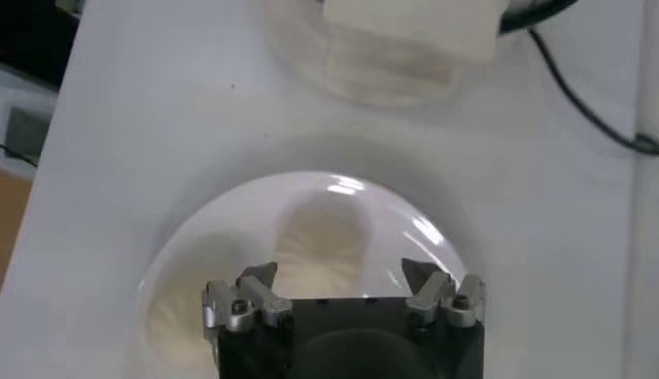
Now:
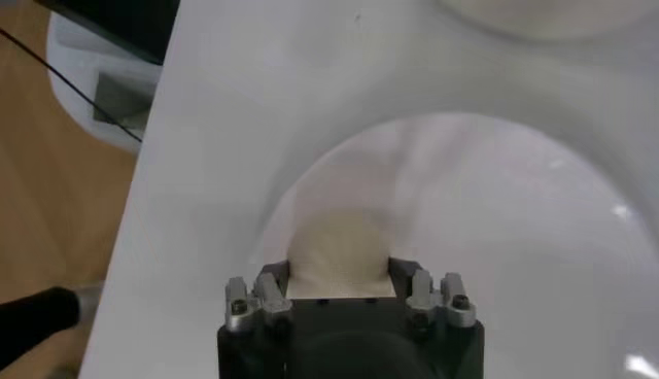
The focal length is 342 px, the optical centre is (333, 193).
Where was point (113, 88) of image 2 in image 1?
[23, 120]
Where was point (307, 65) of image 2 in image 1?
[186, 131]
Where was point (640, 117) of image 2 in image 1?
[460, 172]
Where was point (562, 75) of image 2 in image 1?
[401, 138]
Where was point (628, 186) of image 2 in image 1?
[453, 227]
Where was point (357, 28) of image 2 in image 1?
[231, 99]
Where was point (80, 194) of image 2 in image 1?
out of view
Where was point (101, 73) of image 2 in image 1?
[13, 108]
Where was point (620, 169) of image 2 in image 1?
[446, 213]
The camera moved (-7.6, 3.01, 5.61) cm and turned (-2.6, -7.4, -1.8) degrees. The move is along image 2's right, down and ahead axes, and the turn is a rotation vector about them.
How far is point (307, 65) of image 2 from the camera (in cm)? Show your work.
Match in image 1: (186, 131)
Lens distortion: small
Corrected for the turn = (186, 131) rotated by (2.6, 7.4, 1.8) degrees = (237, 114)
Disparity in x = 237 - 307 = -70 px
Pixels from centre = 237 - 333 = -96 px
Depth = (focal length * move right - pixels from centre * move ahead) / disparity = (342 * (-7.6) - (-96) * 5.61) / (-70) = (-2599.2 - (-538.56)) / (-70) = -2060.64 / (-70) = 29.4 cm
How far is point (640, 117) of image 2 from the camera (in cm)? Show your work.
Match in image 1: (460, 172)
Lens distortion: small
Corrected for the turn = (460, 172) rotated by (2.6, 7.4, 1.8) degrees = (515, 160)
Disparity in x = 515 - 640 = -125 px
Pixels from centre = 515 - 333 = 182 px
Depth = (focal length * move right - pixels from centre * move ahead) / disparity = (342 * (-7.6) - 182 * 5.61) / (-125) = (-2599.2 - 1021.02) / (-125) = -3620.22 / (-125) = 29.0 cm
